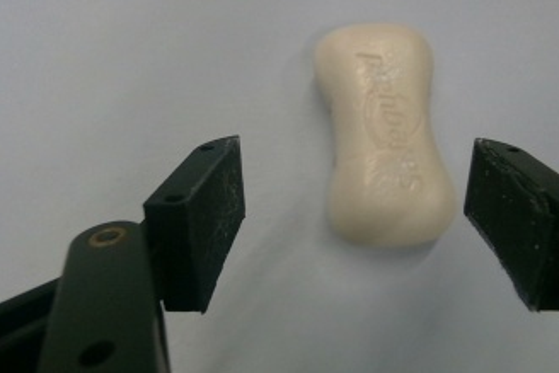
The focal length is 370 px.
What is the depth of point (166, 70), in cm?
17.2
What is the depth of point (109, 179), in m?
0.160
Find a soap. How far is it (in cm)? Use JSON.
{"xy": [386, 135], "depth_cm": 13.9}
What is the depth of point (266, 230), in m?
0.160
